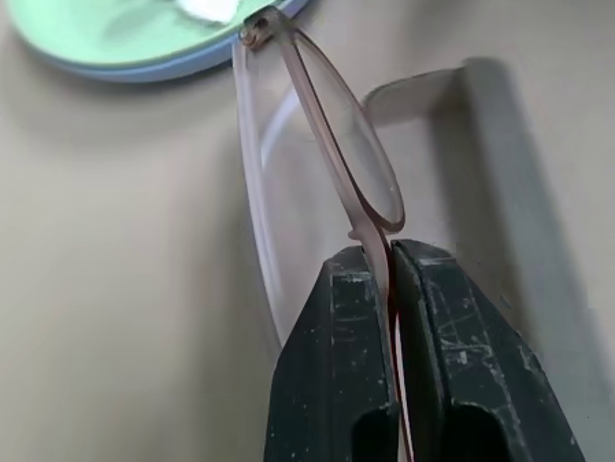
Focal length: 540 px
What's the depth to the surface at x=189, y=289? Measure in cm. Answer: approx. 20.8 centimeters
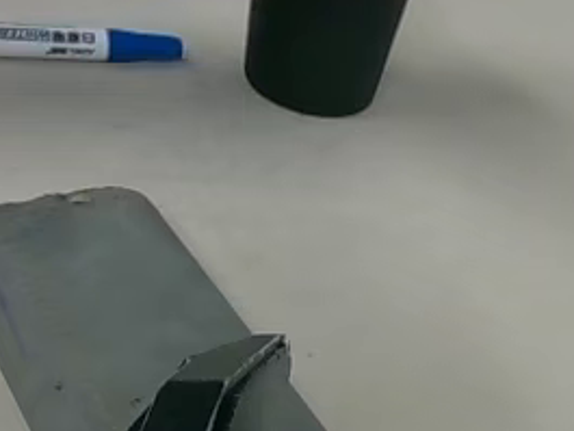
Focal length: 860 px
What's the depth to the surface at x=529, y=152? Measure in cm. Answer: approx. 36.2 centimeters
